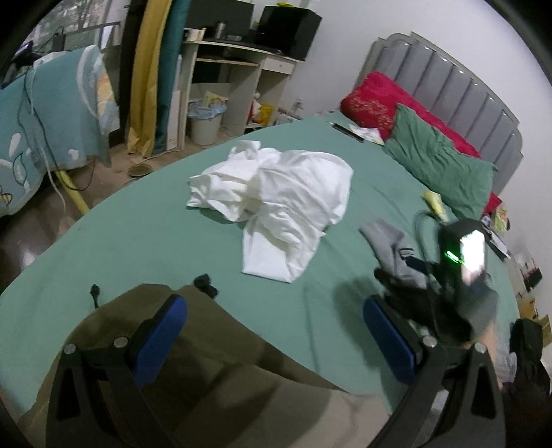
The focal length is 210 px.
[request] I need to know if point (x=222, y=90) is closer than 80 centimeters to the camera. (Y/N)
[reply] N
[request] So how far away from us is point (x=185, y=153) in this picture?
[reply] 119.4 centimeters
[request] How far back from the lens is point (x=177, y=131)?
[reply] 109.9 centimeters
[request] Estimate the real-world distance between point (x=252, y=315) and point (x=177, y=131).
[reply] 126.9 centimeters
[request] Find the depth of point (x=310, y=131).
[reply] 67.8 centimeters
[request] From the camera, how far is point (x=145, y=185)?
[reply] 29.3 centimeters
